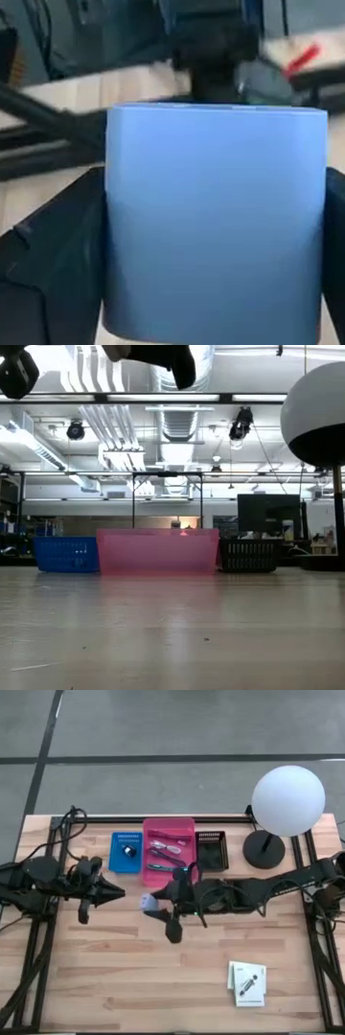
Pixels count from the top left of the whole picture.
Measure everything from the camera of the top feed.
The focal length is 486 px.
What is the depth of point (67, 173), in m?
0.519
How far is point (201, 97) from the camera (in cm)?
50.0
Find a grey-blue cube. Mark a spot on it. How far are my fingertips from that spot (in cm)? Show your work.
Where the fingertips would meet: pixel (217, 194), depth ~ 10.9 cm
Grey-blue cube: pixel (214, 222), depth ~ 8.9 cm
Forward = object depth - fingertip depth = 8.9 - 10.9 = -2.0 cm
Right of the fingertips ~ -0.2 cm
Down from the fingertips ~ 0.2 cm
Distance = sqrt(forward**2 + right**2 + down**2) = sqrt((-2.0)**2 + (-0.2)**2 + 0.2**2) = 2.0 cm
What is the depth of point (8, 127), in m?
0.592
